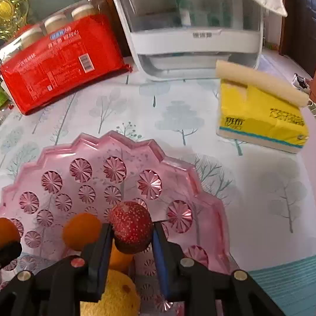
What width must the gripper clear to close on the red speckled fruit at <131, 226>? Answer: 25 millimetres
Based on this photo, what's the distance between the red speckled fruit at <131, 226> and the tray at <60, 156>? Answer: 140 millimetres
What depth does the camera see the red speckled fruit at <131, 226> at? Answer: 105 millimetres
